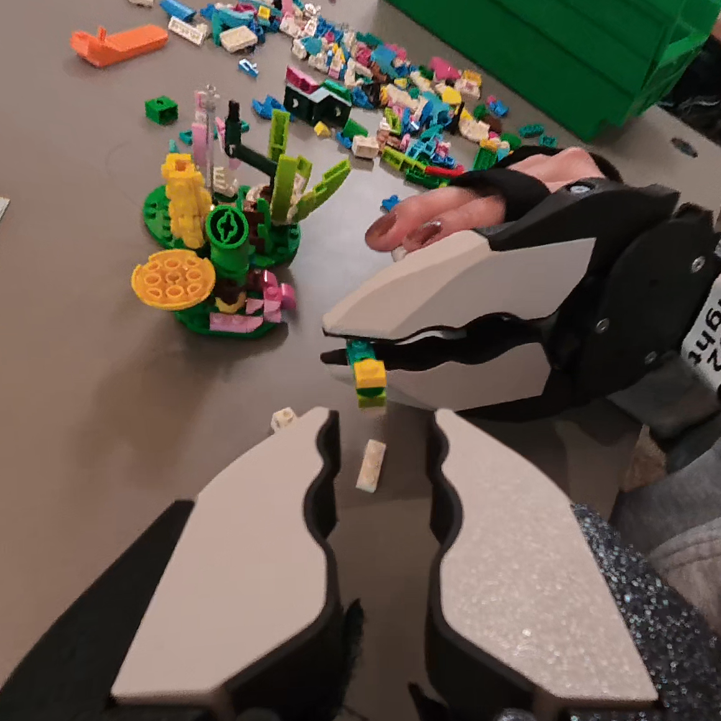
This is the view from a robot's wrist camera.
Prompt: Give an estimate of the distance between the small brick strip seen at [367, 370] and the spot at pixel [232, 544].
(A) 22 millimeters
(B) 13 millimeters
(C) 39 millimeters
(D) 68 millimeters
Response: (D) 68 millimeters

Prompt: Who's closer to the camera, the orange brick separator seen at [117, 43] or the spot at pixel [590, 201]?
(A) the orange brick separator seen at [117, 43]
(B) the spot at pixel [590, 201]
Response: (B) the spot at pixel [590, 201]

Prompt: Checking: how far is the small brick strip seen at [367, 370] from my camera right now?
(A) 259 millimeters
(B) 487 millimeters
(C) 138 millimeters
Response: (C) 138 millimeters

Prompt: What's the camera's distance to the partly built brick plant model seen at [223, 237]?
(A) 99 millimeters
(B) 206 millimeters
(C) 48 millimeters
(D) 23 millimeters
Response: (B) 206 millimeters

